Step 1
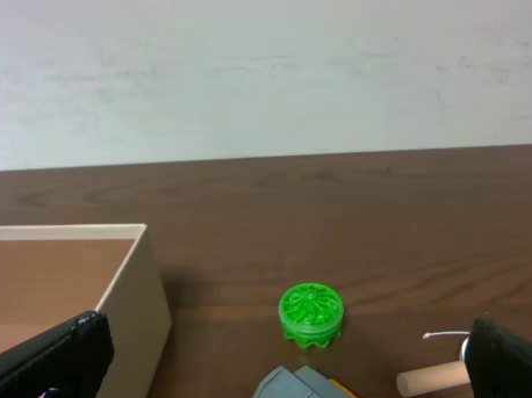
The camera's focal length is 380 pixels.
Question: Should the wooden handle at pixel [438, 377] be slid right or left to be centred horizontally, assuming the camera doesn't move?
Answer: left

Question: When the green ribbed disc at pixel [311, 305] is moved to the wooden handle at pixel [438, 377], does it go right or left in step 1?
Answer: right

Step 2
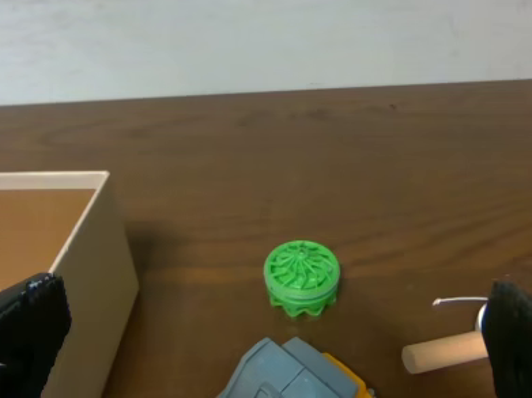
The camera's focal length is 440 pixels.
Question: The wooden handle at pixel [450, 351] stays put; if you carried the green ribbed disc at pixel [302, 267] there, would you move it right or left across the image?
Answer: right

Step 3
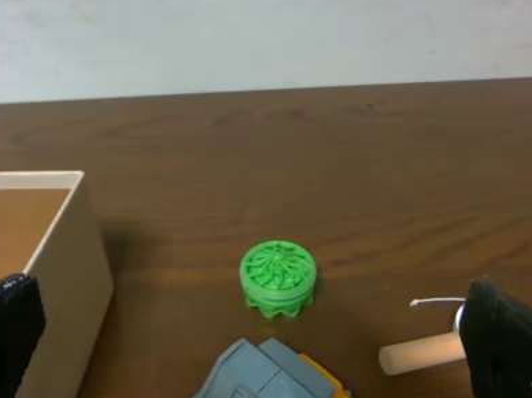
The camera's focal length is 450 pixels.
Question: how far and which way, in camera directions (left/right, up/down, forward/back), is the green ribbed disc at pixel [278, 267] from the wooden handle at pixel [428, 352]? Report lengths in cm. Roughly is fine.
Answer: left 8 / up 4 / forward 5

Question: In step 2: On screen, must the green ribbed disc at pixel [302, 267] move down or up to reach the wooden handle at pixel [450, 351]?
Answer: down

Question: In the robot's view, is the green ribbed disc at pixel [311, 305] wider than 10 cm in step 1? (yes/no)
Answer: No

